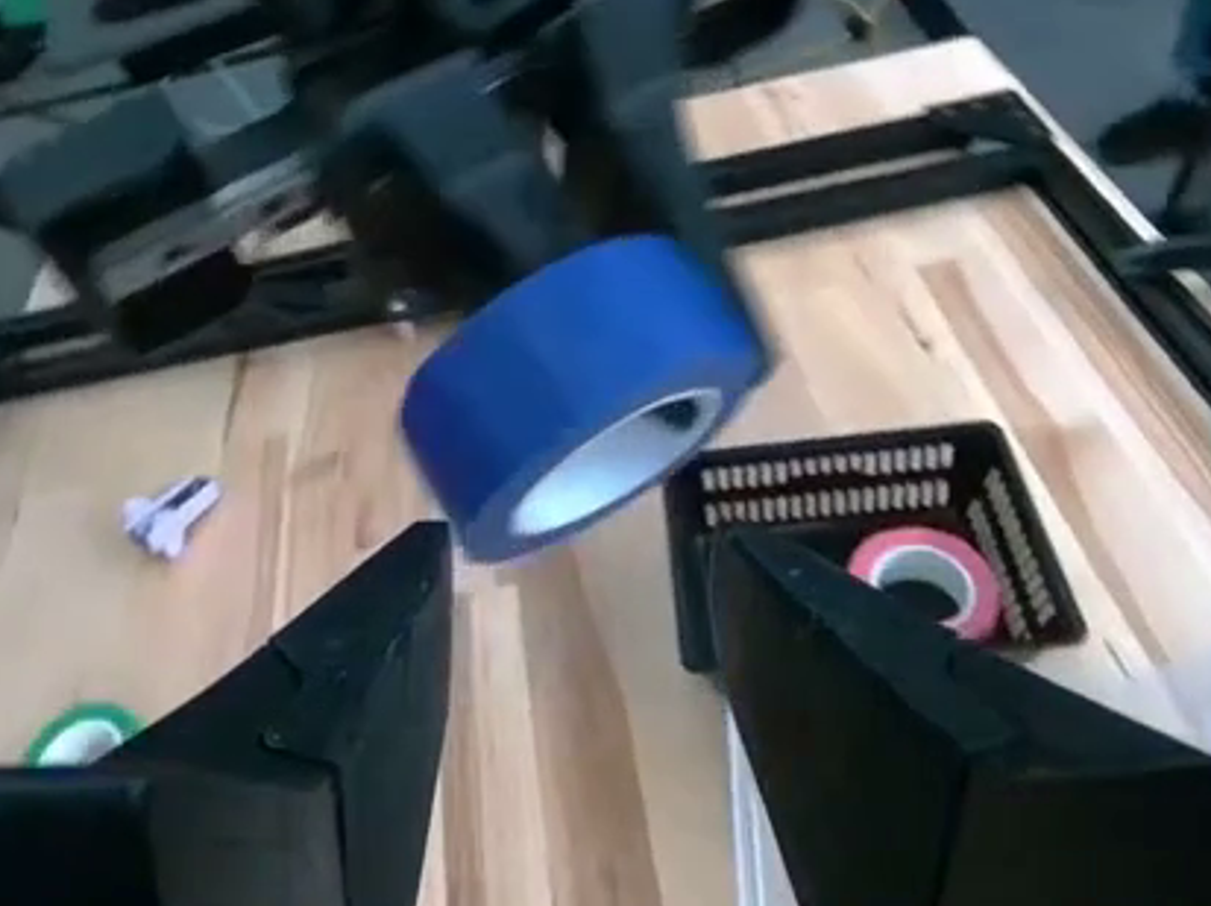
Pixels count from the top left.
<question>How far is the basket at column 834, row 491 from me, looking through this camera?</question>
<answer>Around 46.0 cm.</answer>
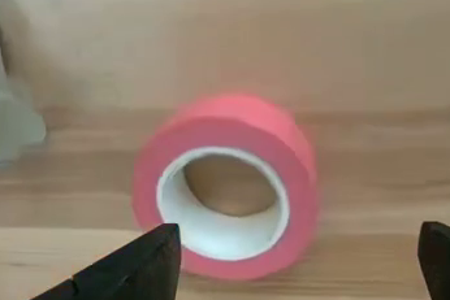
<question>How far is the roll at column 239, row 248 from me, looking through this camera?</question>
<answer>Around 16.7 cm.</answer>
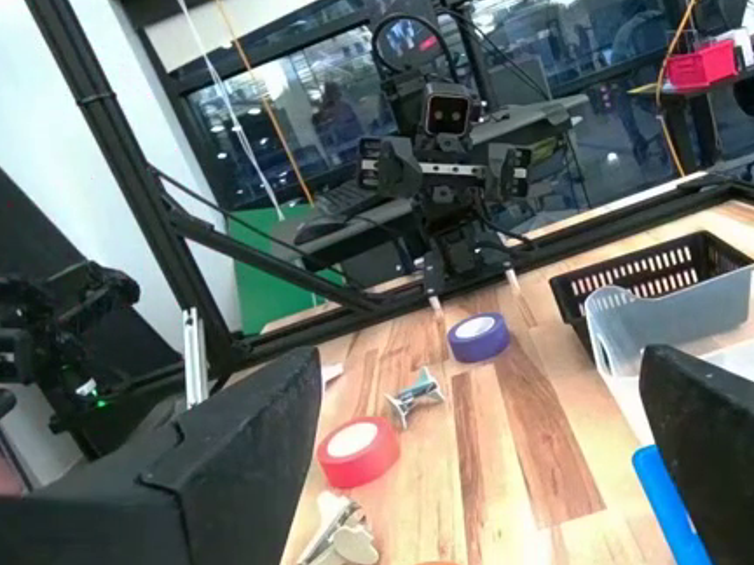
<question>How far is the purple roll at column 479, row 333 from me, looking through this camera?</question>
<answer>Around 56.8 cm.</answer>
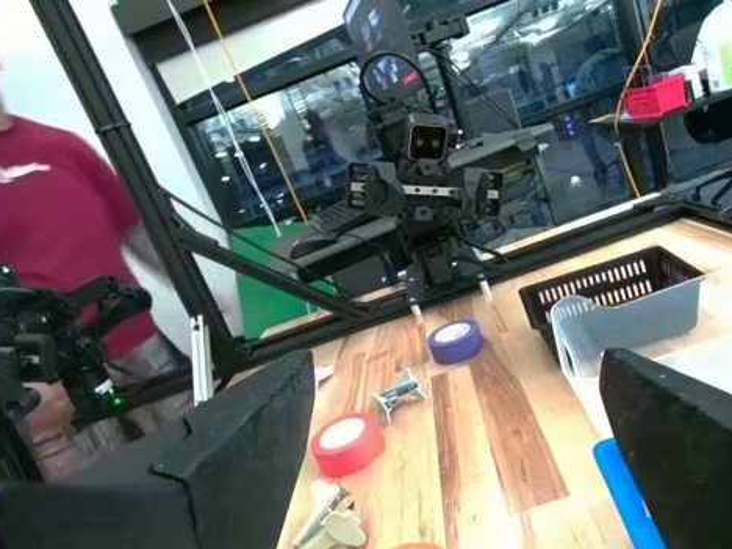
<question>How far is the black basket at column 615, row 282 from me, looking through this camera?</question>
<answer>Around 53.8 cm.</answer>
